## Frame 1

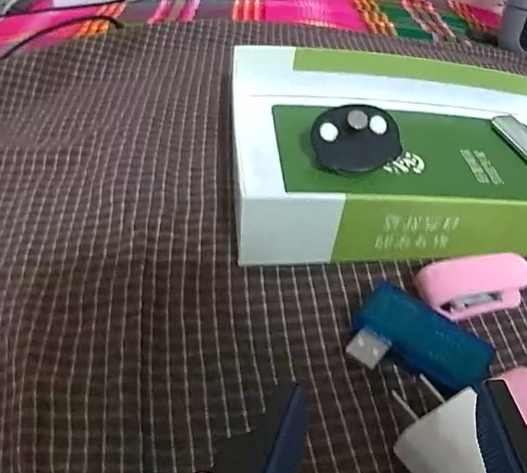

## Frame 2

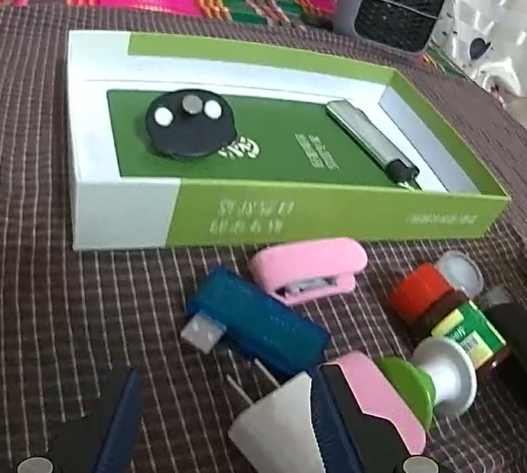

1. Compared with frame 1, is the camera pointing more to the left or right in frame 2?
Right
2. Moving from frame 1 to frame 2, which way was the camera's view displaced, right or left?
Right
